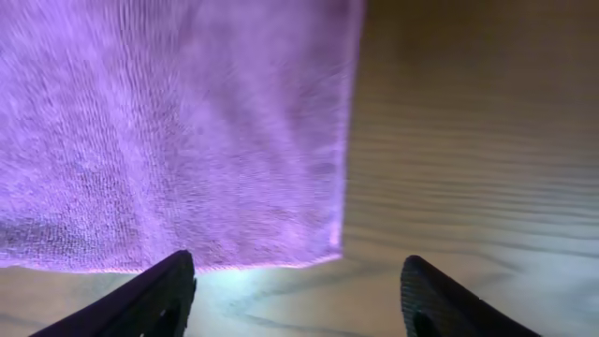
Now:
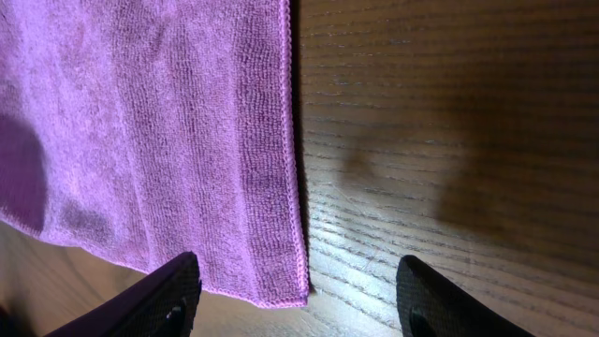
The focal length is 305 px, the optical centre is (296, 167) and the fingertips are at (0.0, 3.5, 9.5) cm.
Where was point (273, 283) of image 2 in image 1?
[314, 246]
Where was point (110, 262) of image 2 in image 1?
[80, 272]
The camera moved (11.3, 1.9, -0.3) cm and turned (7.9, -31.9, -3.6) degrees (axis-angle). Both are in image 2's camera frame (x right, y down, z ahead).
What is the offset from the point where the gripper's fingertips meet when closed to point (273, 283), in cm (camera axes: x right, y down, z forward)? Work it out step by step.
Same point in image 1: (314, 246)
Lens distortion: small
Without the rotation = (314, 246) rotated by (-7.9, 31.9, 3.6) degrees = (510, 325)
Shift in x = 510 - 273 = 237 px
Pixels from centre = 510 - 296 = 214 px
Depth = (focal length * move right - pixels from centre * move ahead) / shift = (305 * 11.3 - 214 * (-0.3)) / 237 = (3446.5 - (-64.2)) / 237 = 3510.7 / 237 = 14.8 cm
Right of the camera = (x - centre x) * depth / focal length = (273 - 296) * 14.8 / 305 = -1.1 cm
Down from the camera = (y - centre y) * depth / focal length = (283 - 167) * 14.8 / 305 = 5.6 cm
Offset = (right, down, depth) - fingertips = (-1.1, 5.6, 14.8) - (0.0, 3.5, 9.5) = (-1.1, 2.1, 5.3) cm
Between the fingers? no
